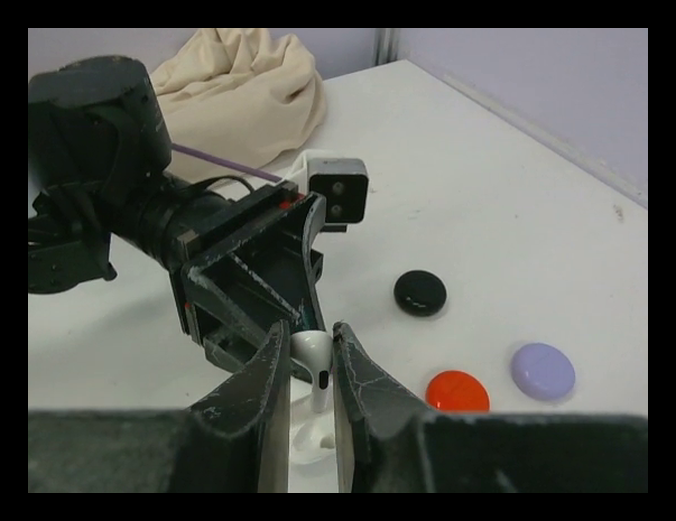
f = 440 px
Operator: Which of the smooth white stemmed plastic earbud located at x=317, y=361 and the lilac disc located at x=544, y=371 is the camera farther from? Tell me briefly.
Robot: Farther: the lilac disc
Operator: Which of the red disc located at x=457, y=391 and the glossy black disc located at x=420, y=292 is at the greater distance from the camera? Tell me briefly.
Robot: The glossy black disc is more distant.
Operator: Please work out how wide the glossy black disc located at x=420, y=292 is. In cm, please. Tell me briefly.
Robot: It's about 4.8 cm across.
